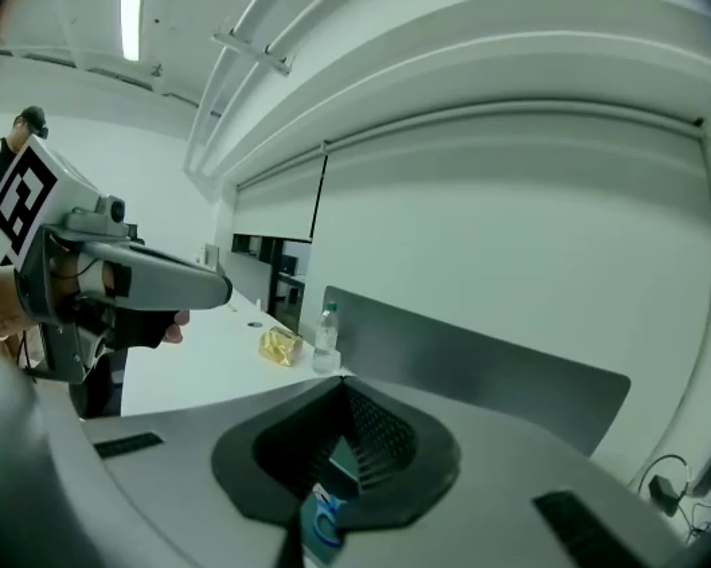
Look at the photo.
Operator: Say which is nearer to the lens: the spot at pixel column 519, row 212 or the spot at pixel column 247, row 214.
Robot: The spot at pixel column 519, row 212.
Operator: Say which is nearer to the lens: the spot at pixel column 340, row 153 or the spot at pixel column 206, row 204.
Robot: The spot at pixel column 340, row 153.
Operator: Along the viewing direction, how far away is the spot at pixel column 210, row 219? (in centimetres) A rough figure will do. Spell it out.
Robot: Two hundred forty-one centimetres.
